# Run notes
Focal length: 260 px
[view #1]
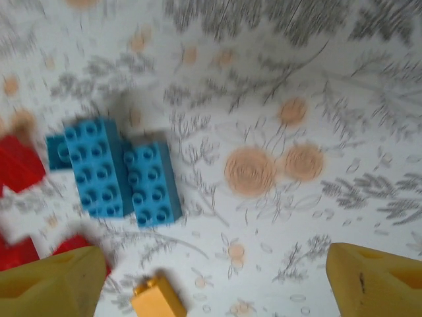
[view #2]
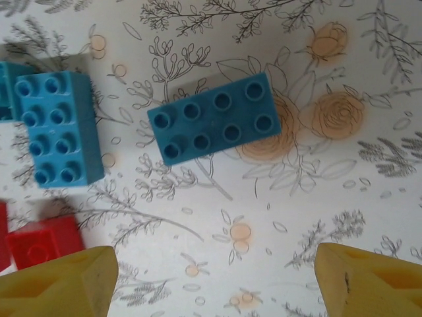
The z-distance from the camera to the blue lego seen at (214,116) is 129 mm.
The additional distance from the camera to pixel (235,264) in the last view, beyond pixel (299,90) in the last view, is 23 mm.
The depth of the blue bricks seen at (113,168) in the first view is 185 mm.
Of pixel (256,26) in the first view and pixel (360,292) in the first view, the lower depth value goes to pixel (360,292) in the first view.
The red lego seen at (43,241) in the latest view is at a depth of 152 mm.
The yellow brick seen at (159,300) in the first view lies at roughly 208 mm from the camera.
